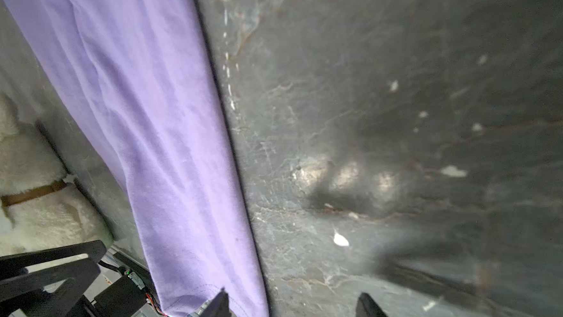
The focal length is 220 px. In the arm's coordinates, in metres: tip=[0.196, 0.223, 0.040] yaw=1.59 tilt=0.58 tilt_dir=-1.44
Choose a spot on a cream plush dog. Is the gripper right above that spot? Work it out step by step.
Cream plush dog: at (48, 215)
Spot straight below the gripper: (322, 252)
Offset right in the picture: about -0.405 m
Offset up in the picture: about -0.110 m (measured in the arm's xy plane; from this camera angle, the point appears above the landing spot)
Picture right, in the arm's axes = (cos(yaw), sin(yaw)) = (cos(1.59), sin(1.59)) = (-0.019, 1.000)
Picture up, in the arm's axes = (-sin(yaw), cos(yaw)) = (-1.000, -0.019)
Move = offset right * picture right + offset up * picture up = -0.405 * (-0.019, 1.000) + (-0.110) * (-1.000, -0.019) = (0.118, -0.403) m
New position = tip + move = (0.196, 0.223) + (0.118, -0.403) = (0.314, -0.180) m
Length of the move = sqrt(0.118^2 + (-0.403)^2) = 0.420 m
Lined up (within 0.02 m)? 0.420 >= 0.02, so no
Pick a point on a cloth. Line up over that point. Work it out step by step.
Cloth: at (116, 42)
Spot straight below the gripper: (322, 252)
Offset right in the picture: about -0.130 m
Offset up in the picture: about 0.093 m
Picture right, in the arm's axes = (cos(yaw), sin(yaw)) = (cos(1.59), sin(1.59)) = (-0.019, 1.000)
Picture up, in the arm's axes = (-sin(yaw), cos(yaw)) = (-1.000, -0.019)
Move = offset right * picture right + offset up * picture up = -0.130 * (-0.019, 1.000) + 0.093 * (-1.000, -0.019) = (-0.091, -0.132) m
New position = tip + move = (0.196, 0.223) + (-0.091, -0.132) = (0.105, 0.091) m
Length of the move = sqrt((-0.091)^2 + (-0.132)^2) = 0.160 m
Lined up before moving (within 0.02 m)? 0.160 >= 0.02, so no
